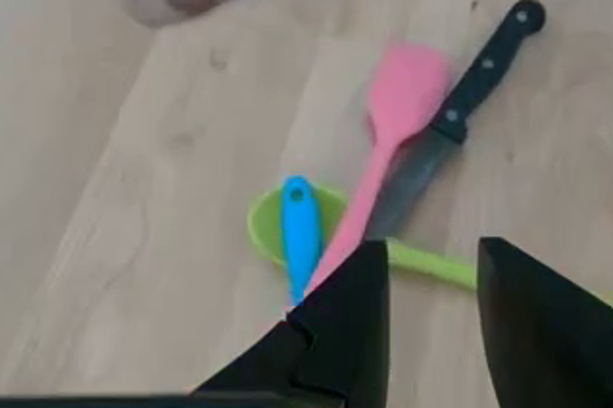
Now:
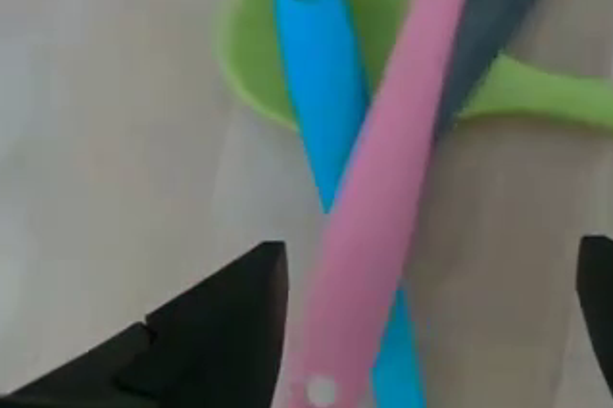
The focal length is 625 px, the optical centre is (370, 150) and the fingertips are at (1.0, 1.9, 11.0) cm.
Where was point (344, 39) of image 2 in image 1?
[314, 222]
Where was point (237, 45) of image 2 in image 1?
[258, 222]
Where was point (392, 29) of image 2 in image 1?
[338, 221]
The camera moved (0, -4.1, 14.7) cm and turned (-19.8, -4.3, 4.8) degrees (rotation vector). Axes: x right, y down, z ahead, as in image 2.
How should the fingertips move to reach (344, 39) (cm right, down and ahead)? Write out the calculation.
In image 1: (314, 222)
Lens distortion: small
Without the rotation = (314, 222) rotated by (19.8, 4.3, -4.8) degrees = (358, 6)
Parallax in y = 6 - 39 = -33 px
Pixels from centre = 6 - 150 = -144 px
Depth = (focal length * move down - pixels from centre * move ahead) / parallax = (625 * (-4.1) - (-144) * 14.7) / (-33) = (-2562.5 - (-2116.8)) / (-33) = -445.7 / (-33) = 13.5 cm
Right of the camera = (x - centre x) * depth / focal length = (344 - 370) * 13.5 / 625 = -0.6 cm
Down from the camera = (y - centre y) * depth / focal length = (39 - 150) * 13.5 / 625 = -2.4 cm
From the fingertips = (right, down, depth) - fingertips = (-0.6, -2.4, 13.5) - (1.0, 1.9, 11.0) = (-1.6, -4.3, 2.5) cm
If I closed now, would that point be between the fingertips? no
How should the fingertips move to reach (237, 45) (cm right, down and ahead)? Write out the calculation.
In image 1: (258, 222)
Lens distortion: small
Without the rotation = (258, 222) rotated by (19.8, 4.3, -4.8) degrees = (302, 11)
Parallax in x = 302 - 237 = 65 px
Pixels from centre = 302 - 370 = -68 px
Depth = (focal length * move right - pixels from centre * move ahead) / parallax = (625 * 0 - (-68) * 14.7) / 65 = (0 - (-999.6)) / 65 = 999.6 / 65 = 15.4 cm
Right of the camera = (x - centre x) * depth / focal length = (237 - 370) * 15.4 / 625 = -3.3 cm
Down from the camera = (y - centre y) * depth / focal length = (45 - 150) * 15.4 / 625 = -2.6 cm
From the fingertips = (right, down, depth) - fingertips = (-3.3, -2.6, 15.4) - (1.0, 1.9, 11.0) = (-4.3, -4.5, 4.4) cm
If I closed now, would that point be between the fingertips? no
